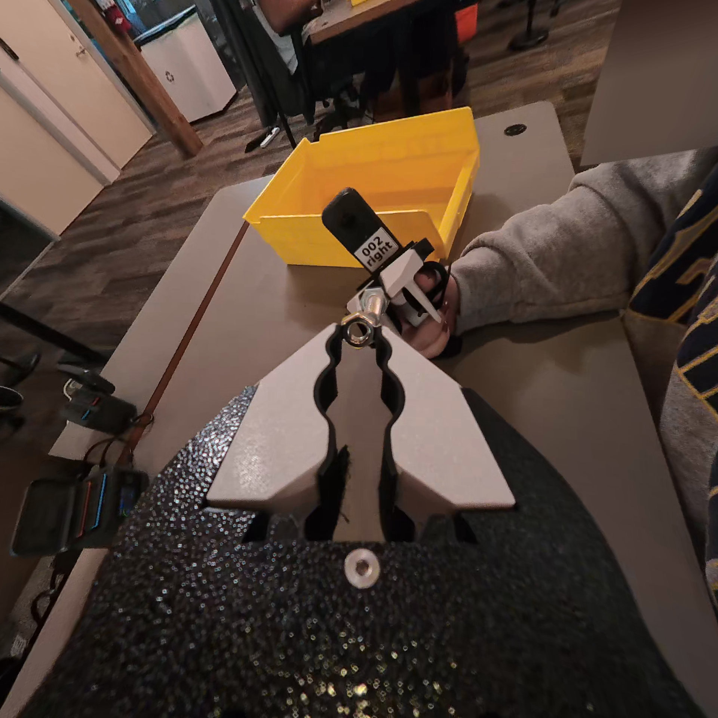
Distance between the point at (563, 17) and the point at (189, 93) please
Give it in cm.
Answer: 368.5 cm.
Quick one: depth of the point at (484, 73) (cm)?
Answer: 206.1 cm.
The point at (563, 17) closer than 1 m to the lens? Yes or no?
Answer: No.
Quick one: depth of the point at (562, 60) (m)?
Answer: 1.839 m.
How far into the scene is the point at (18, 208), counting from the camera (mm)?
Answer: 2789 mm.
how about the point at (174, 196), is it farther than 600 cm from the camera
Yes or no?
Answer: No.
